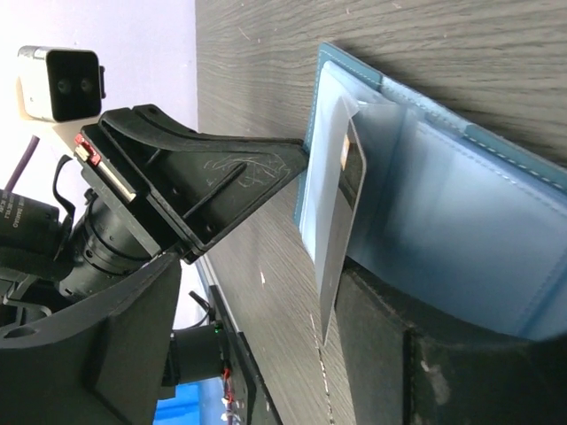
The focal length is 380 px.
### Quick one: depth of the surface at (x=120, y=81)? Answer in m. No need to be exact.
Depth: 0.57 m.

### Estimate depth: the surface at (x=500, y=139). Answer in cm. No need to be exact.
I'd say 10 cm.

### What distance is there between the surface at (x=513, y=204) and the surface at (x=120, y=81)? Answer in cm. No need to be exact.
Close to 60 cm.

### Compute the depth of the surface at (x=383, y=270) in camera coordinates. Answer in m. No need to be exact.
Looks like 0.14 m.

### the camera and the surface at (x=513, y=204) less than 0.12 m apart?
Yes.

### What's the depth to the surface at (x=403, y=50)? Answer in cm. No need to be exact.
It's 14 cm away.

